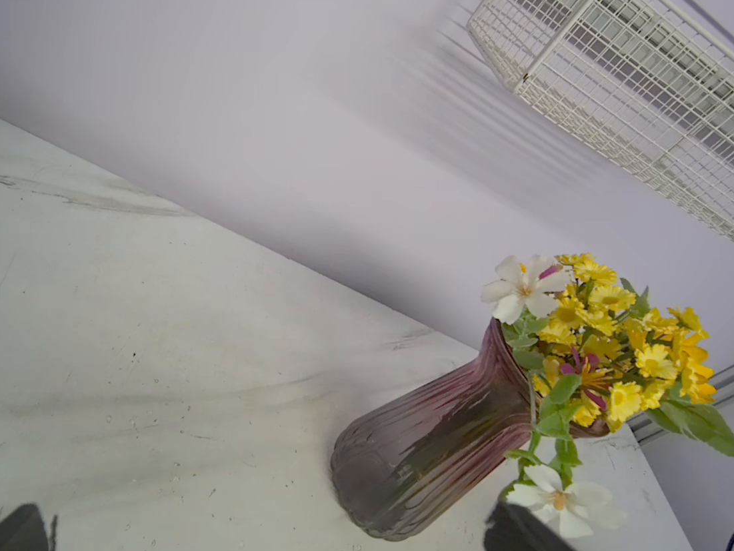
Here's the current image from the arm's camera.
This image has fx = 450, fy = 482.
How far away does point (133, 4) sit from the point where this was shot? (in centimeters)
42.1 cm

What distance separates point (55, 117) from the camera? (in centimeters)
47.0 cm

Between point (446, 523) and point (353, 297), which is nearer the lens?
point (446, 523)

What's the distance from my viewpoint to point (252, 187)? (in centimeters)
55.6 cm

How far apart are point (252, 187) and point (55, 117) in real space, point to point? (in centimeters)
24.6 cm

What is the true 3D distance from point (446, 523) to point (353, 297)? (in centimeters)
28.2 cm

What depth would a depth sensor at the camera report for point (161, 503)? (in centimeters)
32.2 cm

Point (263, 365) — depth? (in centimeters)
46.9 cm

